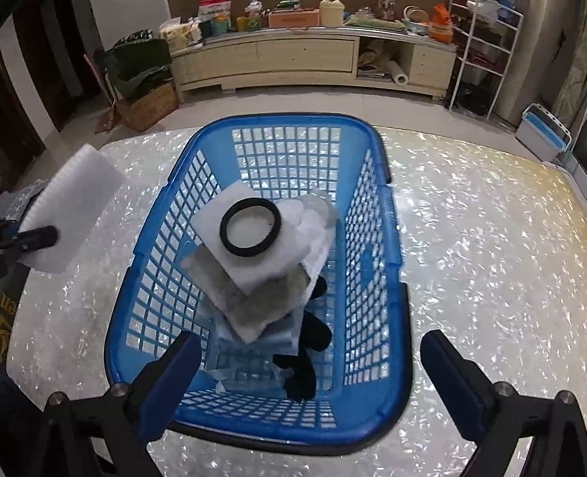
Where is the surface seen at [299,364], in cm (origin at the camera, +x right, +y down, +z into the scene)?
(0.4, 10.6, 20.8)

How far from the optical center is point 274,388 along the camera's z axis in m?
0.220

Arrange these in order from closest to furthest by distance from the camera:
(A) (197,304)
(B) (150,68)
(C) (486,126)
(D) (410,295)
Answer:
(A) (197,304) → (D) (410,295) → (B) (150,68) → (C) (486,126)

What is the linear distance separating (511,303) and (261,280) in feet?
1.031

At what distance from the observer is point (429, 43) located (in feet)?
3.434

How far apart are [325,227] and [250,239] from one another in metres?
0.090

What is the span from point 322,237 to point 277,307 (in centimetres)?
8.9

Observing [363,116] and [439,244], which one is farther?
[363,116]

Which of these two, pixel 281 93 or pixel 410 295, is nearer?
pixel 410 295

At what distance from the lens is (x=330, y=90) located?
1.419 meters

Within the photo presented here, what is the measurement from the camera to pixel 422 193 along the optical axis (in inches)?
13.91

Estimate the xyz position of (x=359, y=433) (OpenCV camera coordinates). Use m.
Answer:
(0.030, 0.092, 0.098)

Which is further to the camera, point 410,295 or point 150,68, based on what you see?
point 150,68

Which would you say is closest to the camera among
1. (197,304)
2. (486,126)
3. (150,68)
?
(197,304)

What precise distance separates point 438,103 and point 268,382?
178.3 centimetres

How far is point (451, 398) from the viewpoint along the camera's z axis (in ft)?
0.222

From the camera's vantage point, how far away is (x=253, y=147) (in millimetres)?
265

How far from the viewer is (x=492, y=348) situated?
0.223 metres

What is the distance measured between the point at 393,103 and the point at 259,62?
2.673ft

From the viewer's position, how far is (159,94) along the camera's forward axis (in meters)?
1.305

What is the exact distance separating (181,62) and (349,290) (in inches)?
67.53

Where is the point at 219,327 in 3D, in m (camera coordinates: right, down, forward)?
(-0.059, 0.068, 0.194)

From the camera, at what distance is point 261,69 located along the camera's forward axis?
134.7 cm
